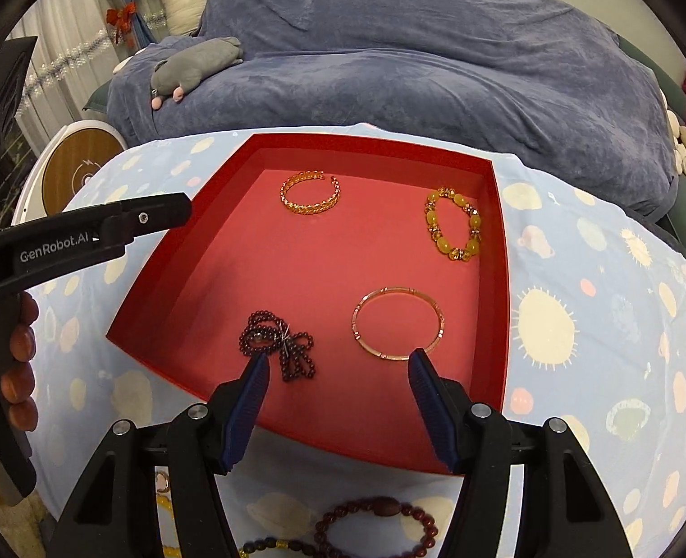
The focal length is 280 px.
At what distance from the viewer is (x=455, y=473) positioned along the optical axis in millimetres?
60

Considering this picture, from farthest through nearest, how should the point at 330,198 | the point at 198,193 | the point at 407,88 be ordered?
the point at 407,88, the point at 330,198, the point at 198,193

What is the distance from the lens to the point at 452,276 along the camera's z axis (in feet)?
0.659

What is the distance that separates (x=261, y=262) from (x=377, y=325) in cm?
10.8

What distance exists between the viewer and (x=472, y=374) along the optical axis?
0.158m

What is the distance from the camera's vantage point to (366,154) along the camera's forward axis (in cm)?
24.8

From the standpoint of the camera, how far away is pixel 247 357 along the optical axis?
0.178 metres

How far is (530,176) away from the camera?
0.265 metres

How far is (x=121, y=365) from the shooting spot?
0.580ft

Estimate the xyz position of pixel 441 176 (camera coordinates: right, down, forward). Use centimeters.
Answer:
(9.3, -9.7, 24.0)

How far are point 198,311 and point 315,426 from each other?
0.127 m

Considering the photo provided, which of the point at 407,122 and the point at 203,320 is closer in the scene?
the point at 203,320

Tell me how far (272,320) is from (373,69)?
786 mm

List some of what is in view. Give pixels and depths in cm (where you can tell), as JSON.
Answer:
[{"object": "thin rose-gold bangle", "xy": [398, 322]}, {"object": "yellow bead bracelet", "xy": [453, 223]}, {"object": "bow", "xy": [276, 343], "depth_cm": 17.8}, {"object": "gold chain bangle", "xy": [311, 192]}, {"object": "red box", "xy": [180, 250], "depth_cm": 20.2}, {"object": "dark red bead bracelet", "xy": [378, 537]}]

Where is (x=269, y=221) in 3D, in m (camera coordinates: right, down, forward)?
(-0.068, -0.053, 0.248)

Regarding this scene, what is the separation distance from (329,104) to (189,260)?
64.7 centimetres

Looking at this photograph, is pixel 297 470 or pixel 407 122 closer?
pixel 297 470

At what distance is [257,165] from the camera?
28.0 cm
